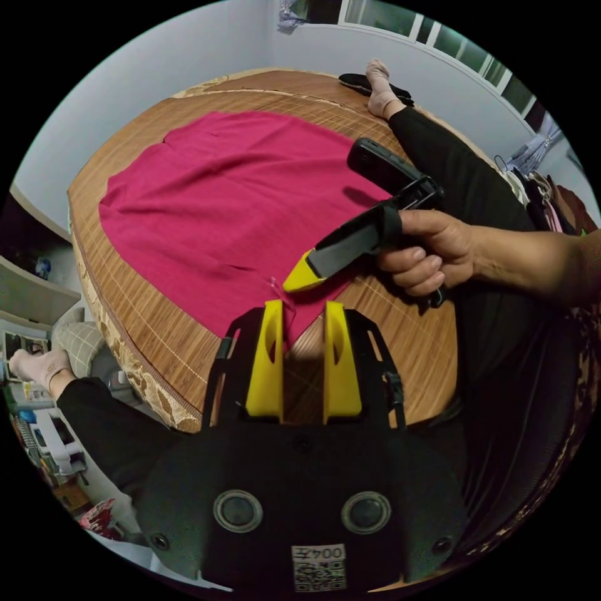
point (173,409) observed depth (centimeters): 20.0
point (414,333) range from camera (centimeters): 25.6
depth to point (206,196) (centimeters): 26.4
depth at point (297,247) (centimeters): 25.4
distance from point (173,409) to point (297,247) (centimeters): 31.5
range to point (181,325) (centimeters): 22.4
